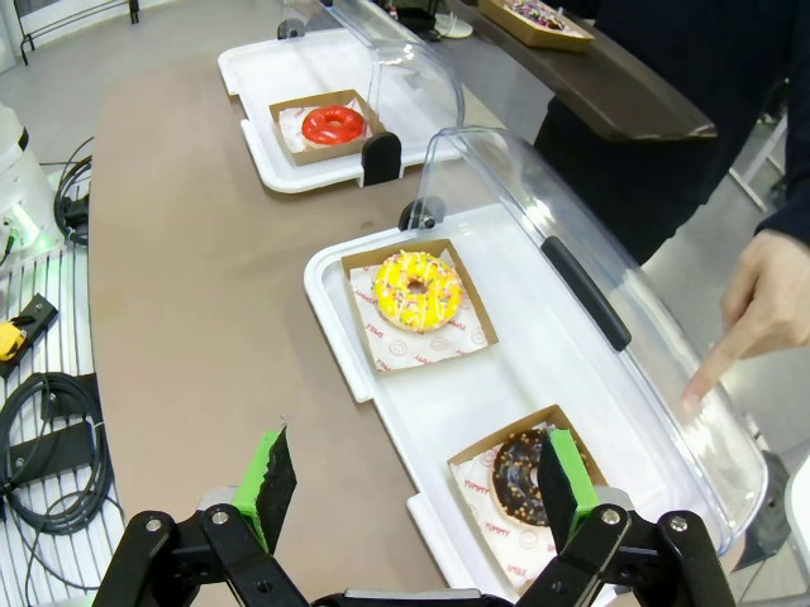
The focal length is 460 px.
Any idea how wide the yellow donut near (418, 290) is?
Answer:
0.092 m
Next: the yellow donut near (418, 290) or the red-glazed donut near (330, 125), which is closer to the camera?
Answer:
the yellow donut
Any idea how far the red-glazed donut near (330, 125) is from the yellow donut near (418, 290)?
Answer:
0.301 m
